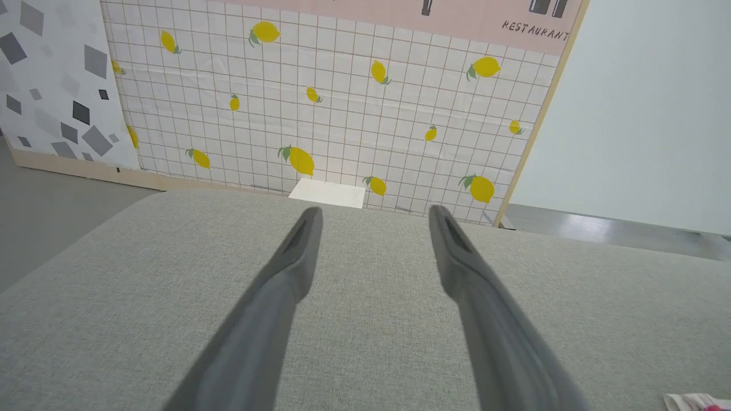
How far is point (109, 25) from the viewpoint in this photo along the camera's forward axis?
730mm

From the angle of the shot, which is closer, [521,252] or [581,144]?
[521,252]

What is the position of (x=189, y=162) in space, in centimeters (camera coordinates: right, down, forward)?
(-58.5, -10.8, 92.9)

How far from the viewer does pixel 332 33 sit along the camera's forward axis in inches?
28.10

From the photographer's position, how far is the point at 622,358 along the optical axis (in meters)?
0.23

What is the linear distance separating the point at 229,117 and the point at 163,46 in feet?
0.81

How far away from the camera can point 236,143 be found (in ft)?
2.89

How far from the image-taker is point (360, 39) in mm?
716

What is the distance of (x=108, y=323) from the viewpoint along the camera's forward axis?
0.21 meters

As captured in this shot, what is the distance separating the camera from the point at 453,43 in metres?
0.71

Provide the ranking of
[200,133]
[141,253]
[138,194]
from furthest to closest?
[138,194] > [200,133] > [141,253]

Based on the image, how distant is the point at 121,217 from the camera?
352 millimetres

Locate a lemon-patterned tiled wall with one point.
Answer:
(342, 115)

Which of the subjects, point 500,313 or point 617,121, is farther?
point 617,121

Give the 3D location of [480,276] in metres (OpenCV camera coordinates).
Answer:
(0.031, 0.022, 0.073)

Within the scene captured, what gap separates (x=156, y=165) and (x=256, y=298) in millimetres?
1123

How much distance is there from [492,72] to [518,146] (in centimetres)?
23.2

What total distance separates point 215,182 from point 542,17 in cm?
107.7
